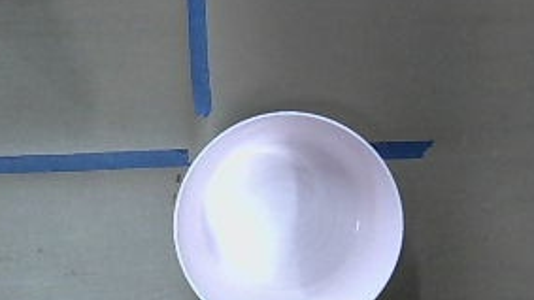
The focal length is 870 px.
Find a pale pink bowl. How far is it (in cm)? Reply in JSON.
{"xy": [287, 227], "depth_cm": 49.6}
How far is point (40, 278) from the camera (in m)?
0.51
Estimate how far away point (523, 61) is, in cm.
48.4
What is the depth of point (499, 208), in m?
0.49
